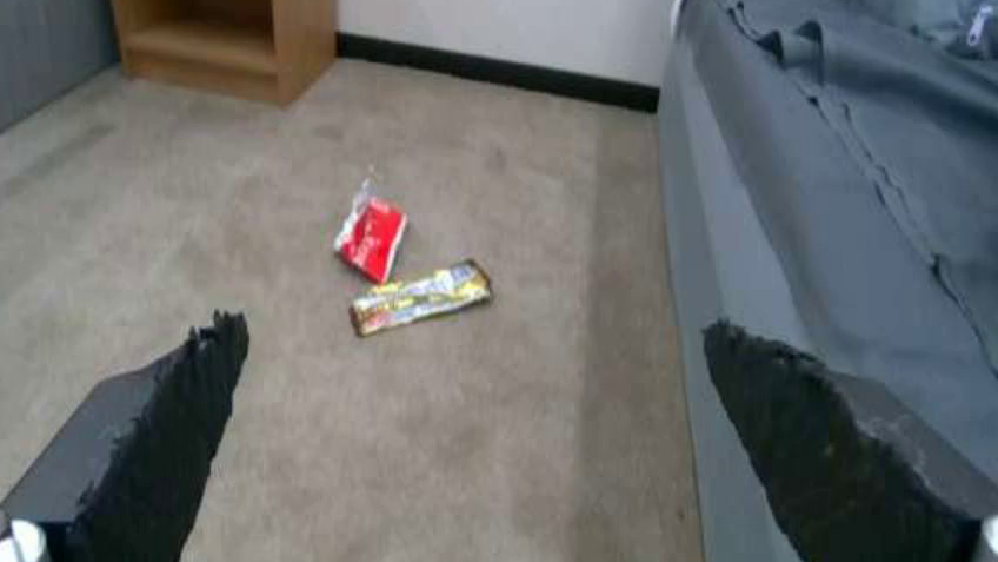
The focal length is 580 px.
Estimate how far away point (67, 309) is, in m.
0.774
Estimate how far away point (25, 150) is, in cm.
105.4
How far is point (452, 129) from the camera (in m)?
1.261
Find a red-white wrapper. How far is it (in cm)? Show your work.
Location: (372, 242)
Edge pixels: (346, 218), (400, 245)
Size in pixels = √((400 − 346)² + (245 − 218)²) = 60 px
True size ≈ 9.2 cm
Distance from the camera = focal length × true size ÷ size in pixels = 580 × 9.2 ÷ 60 = 88.9 cm
